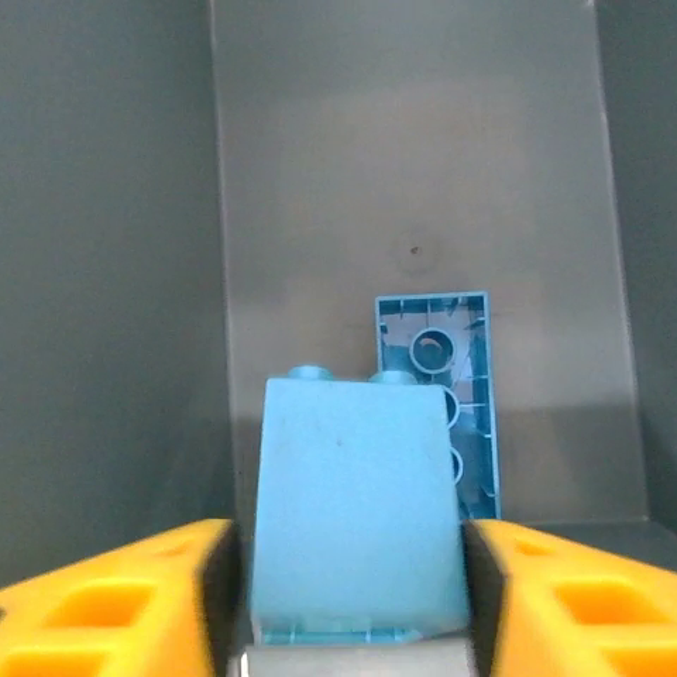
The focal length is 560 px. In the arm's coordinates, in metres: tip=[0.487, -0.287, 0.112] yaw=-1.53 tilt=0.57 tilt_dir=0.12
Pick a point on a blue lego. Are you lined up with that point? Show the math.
Blue lego: at (357, 549)
Where the gripper would land: (352, 549)
Error right in the picture ≈ 0.001 m
Error up in the picture ≈ 0.001 m
Picture right, in the arm's axes = (cos(yaw), sin(yaw)) = (cos(-1.53), sin(-1.53)) = (0.041, -0.999)
Picture up, in the arm's axes = (-sin(yaw), cos(yaw)) = (0.999, 0.041)
Move = error right × picture right + error up × picture up = 0.001 × (0.041, -0.999) + 0.001 × (0.999, 0.041) = (0.001, -0.001) m
New position = tip + move = (0.487, -0.287) + (0.001, -0.001) = (0.488, -0.288) m
Length of the move = √(0.001² + (-0.001)²) = 0.001 m
Lined up (within 0.02 m)? 0.001 < 0.02, so yes
